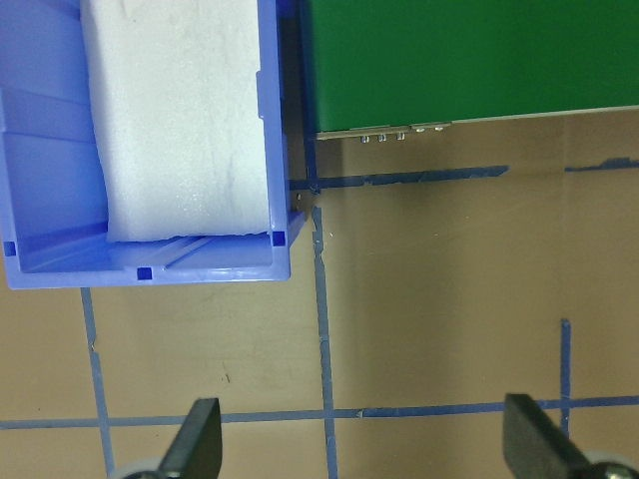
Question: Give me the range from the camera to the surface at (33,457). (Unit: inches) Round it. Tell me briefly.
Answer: 20 inches or so.

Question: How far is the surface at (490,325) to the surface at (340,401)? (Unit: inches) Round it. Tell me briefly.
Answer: About 7 inches, straight-line.

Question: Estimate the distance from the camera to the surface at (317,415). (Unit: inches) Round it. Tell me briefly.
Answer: Looks like 19 inches.

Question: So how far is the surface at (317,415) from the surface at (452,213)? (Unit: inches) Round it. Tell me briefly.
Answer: ~10 inches

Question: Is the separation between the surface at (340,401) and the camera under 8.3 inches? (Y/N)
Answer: N.

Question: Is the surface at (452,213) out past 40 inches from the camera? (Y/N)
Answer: N.

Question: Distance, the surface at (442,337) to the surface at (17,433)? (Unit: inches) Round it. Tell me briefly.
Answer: Best guess: 18 inches.

